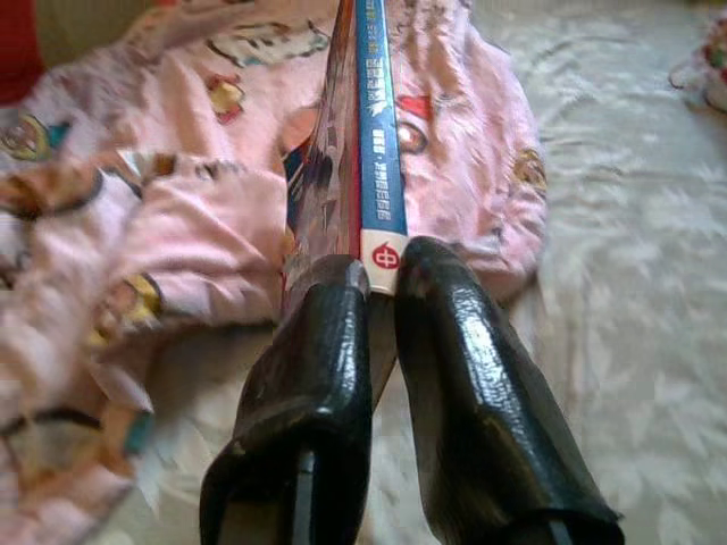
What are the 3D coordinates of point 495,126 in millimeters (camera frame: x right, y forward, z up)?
(189, 615, 193)

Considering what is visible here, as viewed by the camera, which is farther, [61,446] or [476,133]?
[476,133]

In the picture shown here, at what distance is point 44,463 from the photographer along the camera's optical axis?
31.3 cm

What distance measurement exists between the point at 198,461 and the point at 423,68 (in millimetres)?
649

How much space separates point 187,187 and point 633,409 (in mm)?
431

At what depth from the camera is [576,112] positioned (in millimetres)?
698

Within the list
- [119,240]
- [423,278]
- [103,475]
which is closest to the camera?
[423,278]

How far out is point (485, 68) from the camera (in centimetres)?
70.8

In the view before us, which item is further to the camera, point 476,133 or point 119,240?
point 476,133

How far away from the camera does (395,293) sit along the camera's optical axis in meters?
0.093

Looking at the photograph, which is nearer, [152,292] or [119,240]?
[152,292]

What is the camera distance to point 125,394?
0.318 m

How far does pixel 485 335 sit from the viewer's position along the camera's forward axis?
0.064 m

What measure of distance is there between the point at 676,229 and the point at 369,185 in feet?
1.798

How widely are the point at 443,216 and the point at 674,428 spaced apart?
0.275 metres

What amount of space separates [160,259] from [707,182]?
656 mm

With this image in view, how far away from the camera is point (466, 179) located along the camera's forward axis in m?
0.534

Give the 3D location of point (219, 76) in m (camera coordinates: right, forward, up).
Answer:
(-0.215, 0.718, 0.303)

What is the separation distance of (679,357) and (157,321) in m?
0.441

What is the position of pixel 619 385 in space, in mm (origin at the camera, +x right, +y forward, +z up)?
(224, 385, -99)

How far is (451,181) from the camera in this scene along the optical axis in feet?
1.746

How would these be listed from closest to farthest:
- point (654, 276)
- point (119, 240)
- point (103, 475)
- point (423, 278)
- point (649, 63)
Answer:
point (423, 278)
point (103, 475)
point (119, 240)
point (654, 276)
point (649, 63)

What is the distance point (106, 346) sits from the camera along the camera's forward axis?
0.303m
